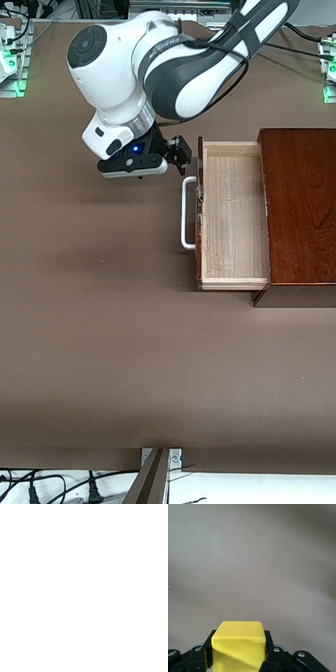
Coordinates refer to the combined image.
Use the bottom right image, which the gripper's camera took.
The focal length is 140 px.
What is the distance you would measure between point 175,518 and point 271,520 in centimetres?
30.2

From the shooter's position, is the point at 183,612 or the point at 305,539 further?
the point at 183,612

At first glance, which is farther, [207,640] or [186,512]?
[186,512]

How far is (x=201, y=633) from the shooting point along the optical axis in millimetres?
445

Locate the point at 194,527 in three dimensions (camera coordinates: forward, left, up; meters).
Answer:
(0.426, 0.182, 0.193)

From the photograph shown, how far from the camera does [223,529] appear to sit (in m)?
0.423

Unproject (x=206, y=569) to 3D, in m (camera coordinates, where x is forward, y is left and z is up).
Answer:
(0.432, 0.144, 0.060)

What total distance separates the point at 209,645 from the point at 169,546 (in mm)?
427

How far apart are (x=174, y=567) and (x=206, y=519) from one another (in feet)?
0.606

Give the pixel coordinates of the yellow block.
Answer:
(238, 645)

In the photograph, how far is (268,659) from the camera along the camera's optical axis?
10.1 centimetres

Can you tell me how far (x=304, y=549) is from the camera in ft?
1.369

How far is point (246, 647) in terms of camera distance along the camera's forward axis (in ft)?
0.410

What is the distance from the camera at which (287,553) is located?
1.378ft

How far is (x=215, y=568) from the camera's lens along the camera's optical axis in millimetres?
431

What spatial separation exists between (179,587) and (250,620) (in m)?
0.253

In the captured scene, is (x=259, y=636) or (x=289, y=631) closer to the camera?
(x=259, y=636)

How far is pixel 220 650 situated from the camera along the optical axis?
0.410 ft
